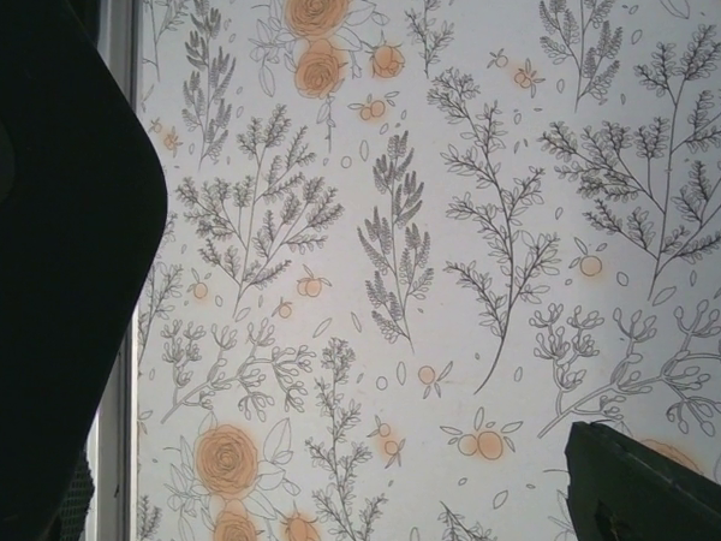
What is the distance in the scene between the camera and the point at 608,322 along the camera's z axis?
0.769 ft

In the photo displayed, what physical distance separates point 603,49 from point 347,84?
12.4 cm

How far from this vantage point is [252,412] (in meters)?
0.276

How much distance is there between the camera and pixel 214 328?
288 millimetres

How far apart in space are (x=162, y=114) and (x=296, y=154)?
0.098 meters

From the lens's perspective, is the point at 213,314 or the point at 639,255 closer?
the point at 639,255

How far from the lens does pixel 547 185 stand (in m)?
0.247

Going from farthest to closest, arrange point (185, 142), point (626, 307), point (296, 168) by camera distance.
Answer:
1. point (185, 142)
2. point (296, 168)
3. point (626, 307)

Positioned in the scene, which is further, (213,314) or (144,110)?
(144,110)

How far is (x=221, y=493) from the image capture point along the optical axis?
0.907ft

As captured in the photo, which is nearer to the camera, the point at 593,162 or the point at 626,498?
the point at 626,498

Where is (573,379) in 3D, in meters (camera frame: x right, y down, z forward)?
(0.094, 0.048, 0.236)

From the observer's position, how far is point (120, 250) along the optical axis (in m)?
0.067

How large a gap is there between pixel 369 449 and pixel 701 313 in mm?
158

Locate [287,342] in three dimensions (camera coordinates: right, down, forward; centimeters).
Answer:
(-4.0, 3.8, 27.5)

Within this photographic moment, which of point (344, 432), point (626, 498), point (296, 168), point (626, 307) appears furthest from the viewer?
point (296, 168)

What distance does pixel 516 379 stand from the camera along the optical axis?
242mm

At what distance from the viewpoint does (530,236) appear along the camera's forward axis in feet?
0.811

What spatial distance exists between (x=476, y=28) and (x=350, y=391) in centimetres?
19.4

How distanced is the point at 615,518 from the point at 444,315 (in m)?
0.172

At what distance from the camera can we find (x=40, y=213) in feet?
0.189

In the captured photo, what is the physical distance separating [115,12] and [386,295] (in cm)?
26.2

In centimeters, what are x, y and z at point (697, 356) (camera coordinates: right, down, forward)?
(14.0, 3.6, 22.4)
